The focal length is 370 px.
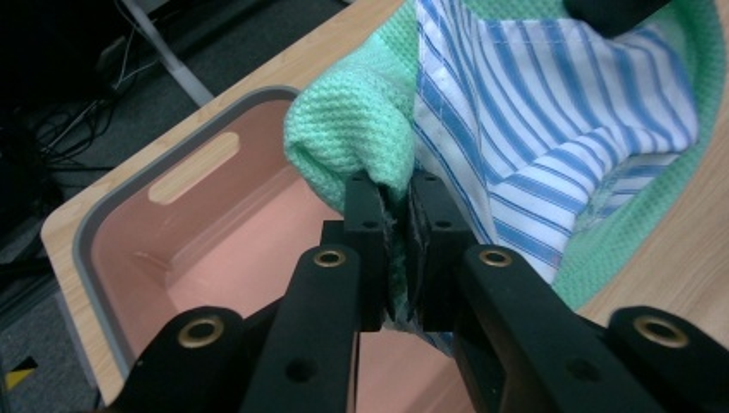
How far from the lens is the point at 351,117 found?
0.295 feet

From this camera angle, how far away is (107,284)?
244mm

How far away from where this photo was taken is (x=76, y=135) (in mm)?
1521

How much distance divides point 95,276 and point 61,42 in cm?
136.3

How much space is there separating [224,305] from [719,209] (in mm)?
386

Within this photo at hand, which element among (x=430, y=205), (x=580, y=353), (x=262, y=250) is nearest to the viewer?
(x=580, y=353)

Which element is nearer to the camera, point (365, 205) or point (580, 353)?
point (580, 353)

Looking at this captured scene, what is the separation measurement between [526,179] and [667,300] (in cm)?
22.6

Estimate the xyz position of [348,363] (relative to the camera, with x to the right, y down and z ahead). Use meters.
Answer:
(-0.002, 0.021, 0.051)

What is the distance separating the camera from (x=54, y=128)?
1.559 metres

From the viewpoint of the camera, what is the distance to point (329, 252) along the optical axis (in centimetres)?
7.3

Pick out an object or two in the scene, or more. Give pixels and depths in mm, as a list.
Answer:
- knitted cloth (361, 129): 89 mm
- striped cloth (551, 110): 120 mm
- bin (215, 250): 329 mm

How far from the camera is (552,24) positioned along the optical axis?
118 mm

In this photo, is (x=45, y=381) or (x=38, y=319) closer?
(x=45, y=381)

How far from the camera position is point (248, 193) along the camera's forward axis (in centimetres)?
34.8

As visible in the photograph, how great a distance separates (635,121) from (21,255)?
5.357 feet

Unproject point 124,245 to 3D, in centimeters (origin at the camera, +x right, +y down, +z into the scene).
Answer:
(-18.4, 2.9, 28.5)

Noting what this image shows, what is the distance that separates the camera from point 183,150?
284 mm
